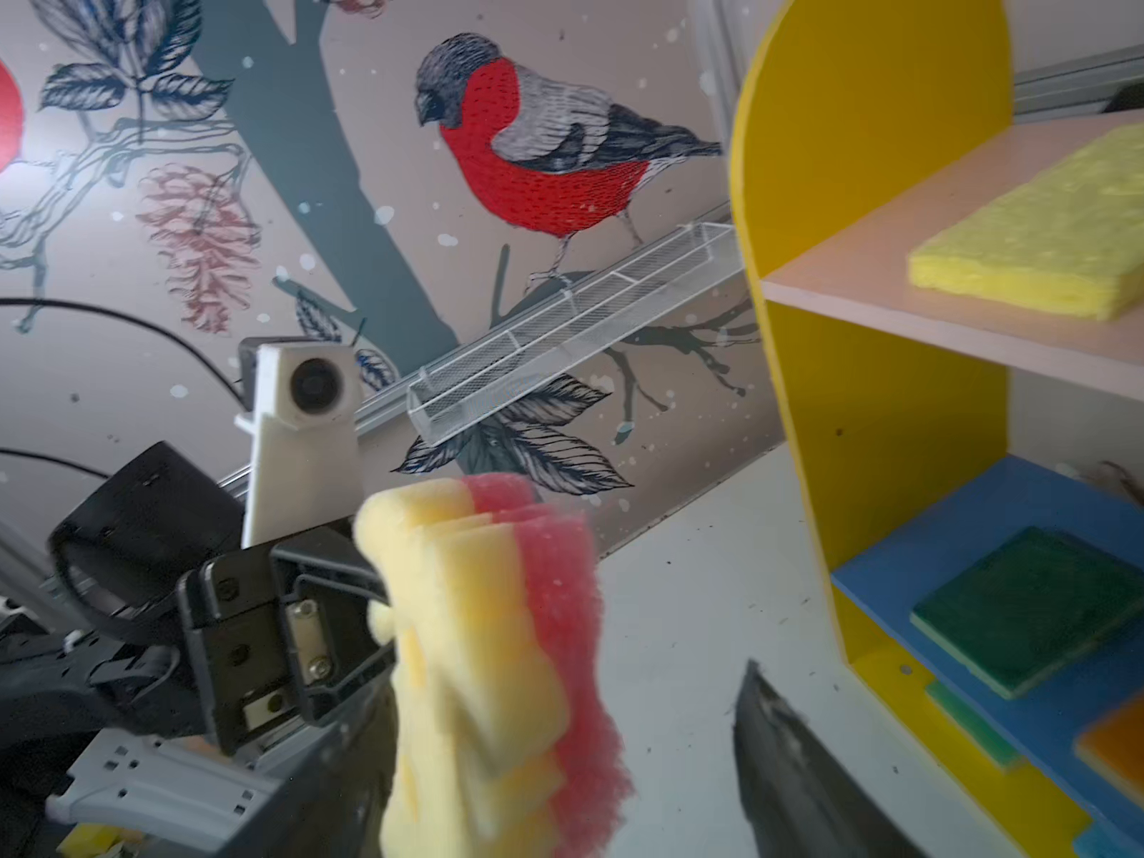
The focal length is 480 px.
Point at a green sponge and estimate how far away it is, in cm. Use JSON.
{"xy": [1025, 612], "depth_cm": 32.5}
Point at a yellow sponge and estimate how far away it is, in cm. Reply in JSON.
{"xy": [1111, 186], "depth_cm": 19.2}
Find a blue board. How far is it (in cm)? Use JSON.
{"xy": [1016, 495], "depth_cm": 40.9}
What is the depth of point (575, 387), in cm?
72.6
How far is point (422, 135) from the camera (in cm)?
56.4
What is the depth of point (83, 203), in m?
0.494
